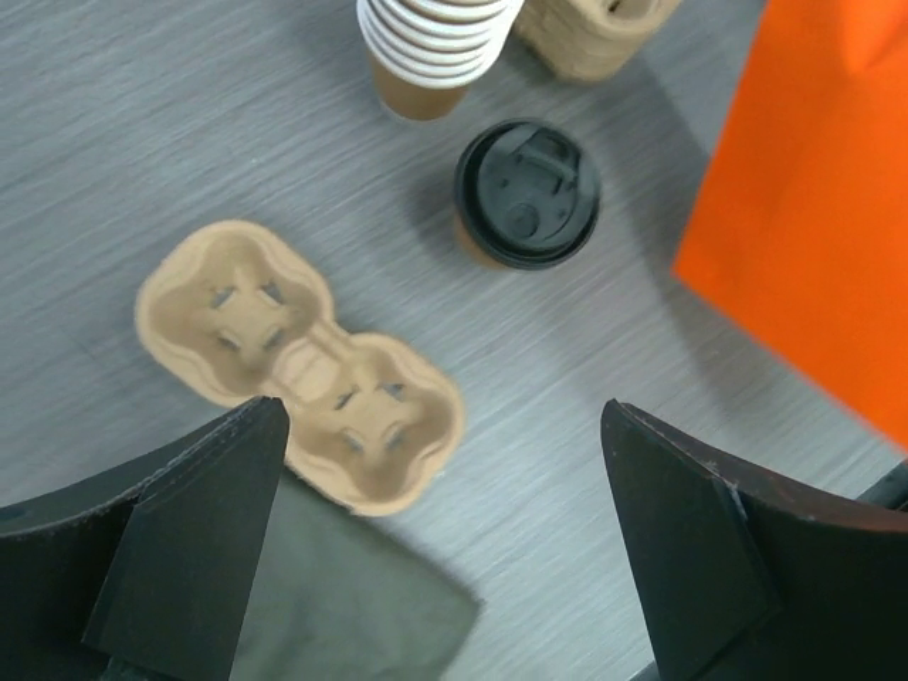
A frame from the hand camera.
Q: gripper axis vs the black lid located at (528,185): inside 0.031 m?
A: Nope
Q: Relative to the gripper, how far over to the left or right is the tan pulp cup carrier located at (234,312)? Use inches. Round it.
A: Roughly 6 in to the left.
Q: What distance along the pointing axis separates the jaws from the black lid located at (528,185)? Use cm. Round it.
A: Around 19 cm forward.
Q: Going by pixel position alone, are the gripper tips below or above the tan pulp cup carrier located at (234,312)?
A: The gripper tips appear below the tan pulp cup carrier located at (234,312) in the photo.
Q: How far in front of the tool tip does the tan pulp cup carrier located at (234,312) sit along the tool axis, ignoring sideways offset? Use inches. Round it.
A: That'd be 7 in.
